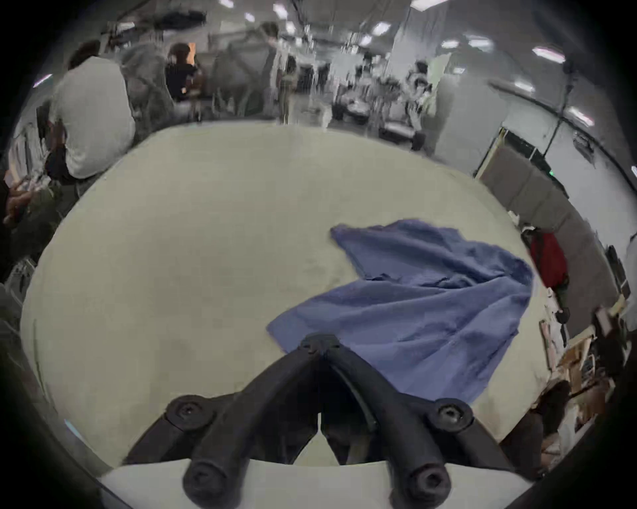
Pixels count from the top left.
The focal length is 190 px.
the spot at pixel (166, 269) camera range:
218 millimeters
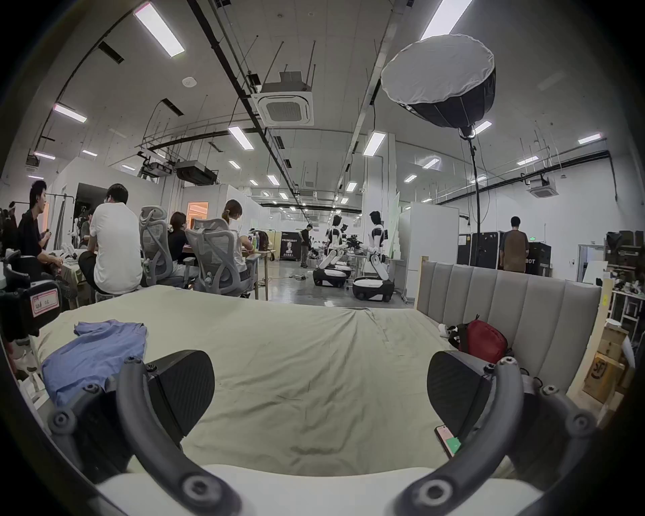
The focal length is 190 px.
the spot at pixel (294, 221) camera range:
7926 millimeters
